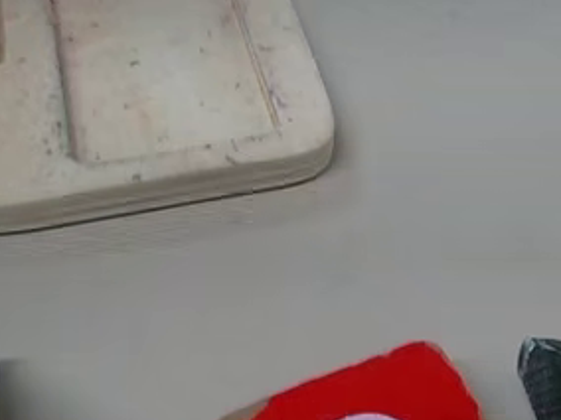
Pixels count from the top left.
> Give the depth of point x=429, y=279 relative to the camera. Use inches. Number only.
4.6
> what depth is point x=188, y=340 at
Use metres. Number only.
0.109
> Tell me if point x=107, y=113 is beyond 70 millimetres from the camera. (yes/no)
Yes
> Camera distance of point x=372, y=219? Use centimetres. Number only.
12.4
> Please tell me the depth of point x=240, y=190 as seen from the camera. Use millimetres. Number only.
125
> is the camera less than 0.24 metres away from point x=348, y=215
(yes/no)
Yes
